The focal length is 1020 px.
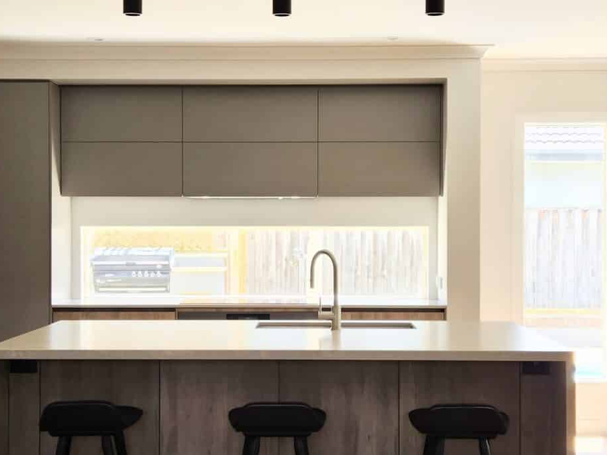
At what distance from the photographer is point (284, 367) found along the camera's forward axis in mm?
4260

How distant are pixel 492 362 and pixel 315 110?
2.97 m

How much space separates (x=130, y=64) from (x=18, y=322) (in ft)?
5.95

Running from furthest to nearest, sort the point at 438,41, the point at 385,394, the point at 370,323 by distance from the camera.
the point at 438,41
the point at 370,323
the point at 385,394

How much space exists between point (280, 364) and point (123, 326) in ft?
2.78

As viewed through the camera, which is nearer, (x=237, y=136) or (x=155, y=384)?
(x=155, y=384)

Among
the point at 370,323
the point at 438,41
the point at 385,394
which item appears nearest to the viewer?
the point at 385,394

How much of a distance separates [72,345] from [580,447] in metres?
3.85

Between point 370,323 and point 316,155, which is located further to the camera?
point 316,155

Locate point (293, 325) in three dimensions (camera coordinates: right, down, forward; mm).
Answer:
(-49, 463, 4830)

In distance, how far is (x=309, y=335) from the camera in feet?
14.2

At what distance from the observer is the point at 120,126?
6.85m

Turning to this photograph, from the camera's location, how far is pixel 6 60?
258 inches

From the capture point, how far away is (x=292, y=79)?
6629mm

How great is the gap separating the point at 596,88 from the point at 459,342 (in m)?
3.62

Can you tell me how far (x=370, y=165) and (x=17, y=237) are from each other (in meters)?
2.34

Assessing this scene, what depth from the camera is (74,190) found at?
684cm

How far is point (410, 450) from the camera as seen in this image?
4.24 metres

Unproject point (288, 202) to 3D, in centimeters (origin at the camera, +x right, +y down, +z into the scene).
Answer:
(-11, -17, 715)

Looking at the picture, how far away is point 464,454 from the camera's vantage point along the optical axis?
4.22 metres

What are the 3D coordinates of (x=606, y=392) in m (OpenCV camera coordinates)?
(2.10, 1.15, 7.13)

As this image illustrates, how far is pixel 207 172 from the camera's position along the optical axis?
22.5 ft
